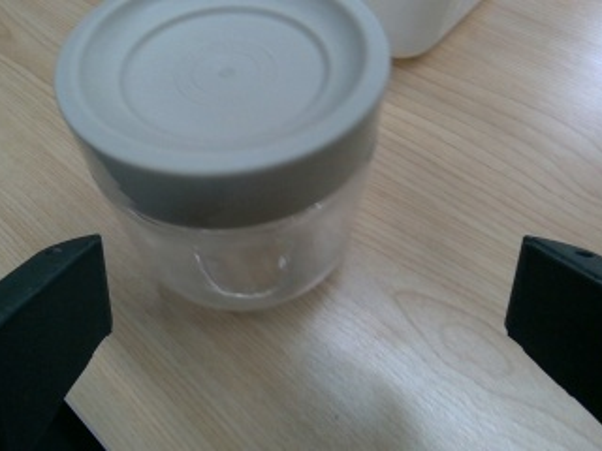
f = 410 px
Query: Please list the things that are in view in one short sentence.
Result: A clear jar with a grey lid, part of a white object, two black gripper fingers and a wood-grain surface are in view.
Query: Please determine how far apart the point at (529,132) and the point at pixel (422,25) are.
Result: 74 millimetres
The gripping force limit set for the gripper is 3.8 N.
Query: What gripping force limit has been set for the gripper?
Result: 3.8 N
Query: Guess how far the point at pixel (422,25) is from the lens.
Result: 208 millimetres
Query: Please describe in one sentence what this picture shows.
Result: The picture shows a clear, grey-lidded jar standing on a light wood-grain surface between two dark gripper fingers, with part of a white object behind it.
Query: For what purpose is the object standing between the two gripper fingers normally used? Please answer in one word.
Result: Storage
